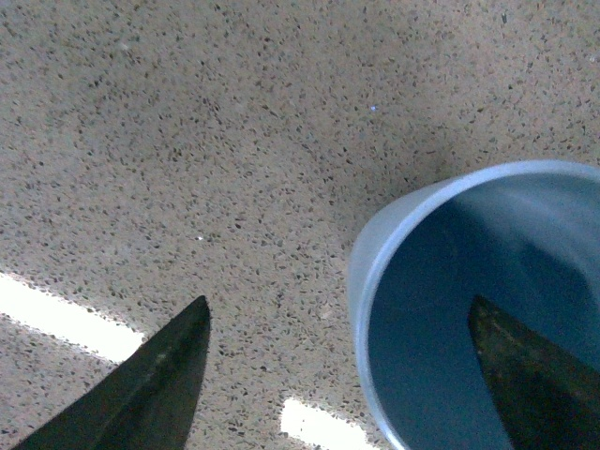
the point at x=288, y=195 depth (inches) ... 7.1
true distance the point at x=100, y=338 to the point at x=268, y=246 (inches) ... 3.7
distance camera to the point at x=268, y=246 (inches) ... 7.1
